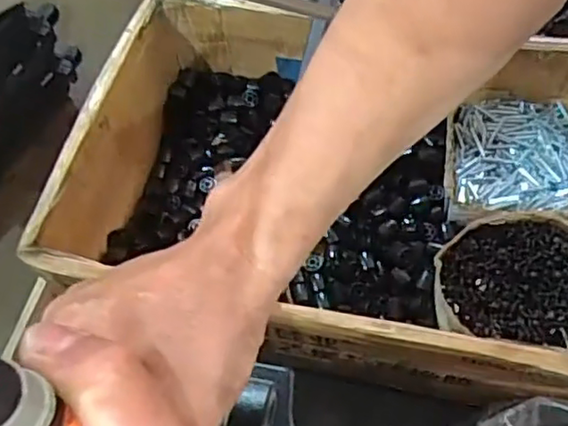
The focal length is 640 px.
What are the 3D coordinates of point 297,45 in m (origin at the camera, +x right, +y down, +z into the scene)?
(0.016, -0.196, 0.739)

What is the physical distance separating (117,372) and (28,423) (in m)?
0.033

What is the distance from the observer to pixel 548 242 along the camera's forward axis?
0.630 metres

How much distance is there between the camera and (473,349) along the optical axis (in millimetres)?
493

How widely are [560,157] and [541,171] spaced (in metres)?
0.027

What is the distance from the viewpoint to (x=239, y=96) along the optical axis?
2.636 ft

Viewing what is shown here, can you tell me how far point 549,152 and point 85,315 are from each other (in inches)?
21.93

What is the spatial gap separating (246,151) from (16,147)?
3.170 ft

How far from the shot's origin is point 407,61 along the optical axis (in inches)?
11.17

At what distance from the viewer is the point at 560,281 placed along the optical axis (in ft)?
2.021

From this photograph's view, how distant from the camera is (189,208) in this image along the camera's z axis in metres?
0.761

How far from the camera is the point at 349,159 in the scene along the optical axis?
0.290 metres

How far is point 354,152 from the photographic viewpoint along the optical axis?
0.290 meters

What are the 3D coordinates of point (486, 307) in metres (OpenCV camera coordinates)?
(0.199, 0.092, 0.617)

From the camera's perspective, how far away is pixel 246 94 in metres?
0.799

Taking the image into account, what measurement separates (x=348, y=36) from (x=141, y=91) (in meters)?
0.491

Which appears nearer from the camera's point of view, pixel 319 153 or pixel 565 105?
pixel 319 153

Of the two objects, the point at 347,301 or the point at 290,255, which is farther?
the point at 347,301

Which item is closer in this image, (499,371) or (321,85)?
(321,85)

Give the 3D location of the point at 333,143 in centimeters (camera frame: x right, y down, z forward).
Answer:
(2.3, -3.1, 28.8)

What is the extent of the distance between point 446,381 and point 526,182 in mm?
242

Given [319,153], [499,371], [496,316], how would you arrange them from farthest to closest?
[496,316] → [499,371] → [319,153]

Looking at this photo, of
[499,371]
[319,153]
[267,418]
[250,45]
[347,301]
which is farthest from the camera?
[250,45]
